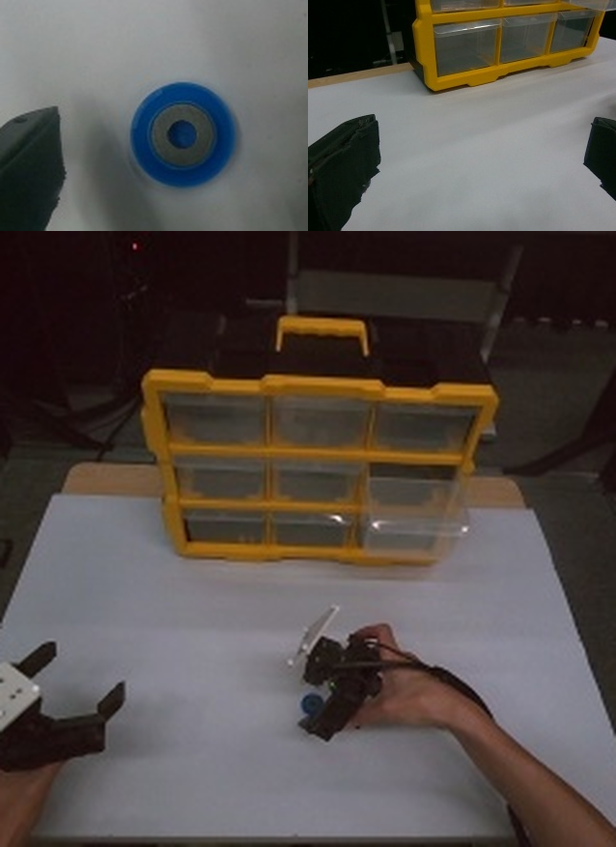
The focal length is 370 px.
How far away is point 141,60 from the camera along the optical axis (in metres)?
0.115

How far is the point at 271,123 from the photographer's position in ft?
0.367

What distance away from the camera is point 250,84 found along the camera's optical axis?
11.2cm

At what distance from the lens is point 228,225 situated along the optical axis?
112mm

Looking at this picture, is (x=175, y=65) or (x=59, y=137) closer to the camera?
(x=59, y=137)

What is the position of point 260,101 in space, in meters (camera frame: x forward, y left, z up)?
(0.112, -0.033, 0.004)

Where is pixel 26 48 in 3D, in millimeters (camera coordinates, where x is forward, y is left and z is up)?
(117, 39, 21)

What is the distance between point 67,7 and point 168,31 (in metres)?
0.032

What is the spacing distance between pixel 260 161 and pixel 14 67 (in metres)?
0.081

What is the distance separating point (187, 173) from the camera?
0.353 ft

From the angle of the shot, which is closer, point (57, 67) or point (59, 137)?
point (59, 137)

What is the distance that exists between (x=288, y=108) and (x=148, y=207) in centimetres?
5.2

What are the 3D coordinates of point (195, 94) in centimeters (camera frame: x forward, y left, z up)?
(10.7, -1.2, 0.6)

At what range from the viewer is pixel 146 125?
0.109 m

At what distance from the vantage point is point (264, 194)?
0.112m

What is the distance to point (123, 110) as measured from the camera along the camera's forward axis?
0.115 m

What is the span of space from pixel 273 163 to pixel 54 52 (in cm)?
7.5

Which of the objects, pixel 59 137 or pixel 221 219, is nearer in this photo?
pixel 59 137

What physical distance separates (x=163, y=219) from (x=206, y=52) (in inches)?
2.08

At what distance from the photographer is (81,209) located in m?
0.115

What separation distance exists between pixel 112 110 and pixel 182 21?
0.035 meters
